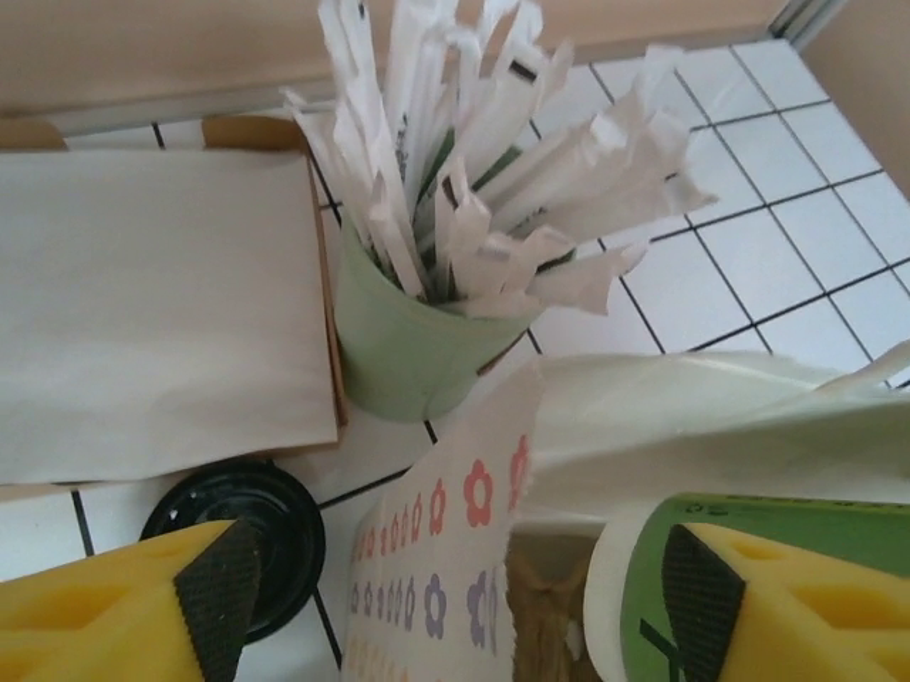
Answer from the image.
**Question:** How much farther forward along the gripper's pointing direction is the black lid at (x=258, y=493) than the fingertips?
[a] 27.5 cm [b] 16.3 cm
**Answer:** b

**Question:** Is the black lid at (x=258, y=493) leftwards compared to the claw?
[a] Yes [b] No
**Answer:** a

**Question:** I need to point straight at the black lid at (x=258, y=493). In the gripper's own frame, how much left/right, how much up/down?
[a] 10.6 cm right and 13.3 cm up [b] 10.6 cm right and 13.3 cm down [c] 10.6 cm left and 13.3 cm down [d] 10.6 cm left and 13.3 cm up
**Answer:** c

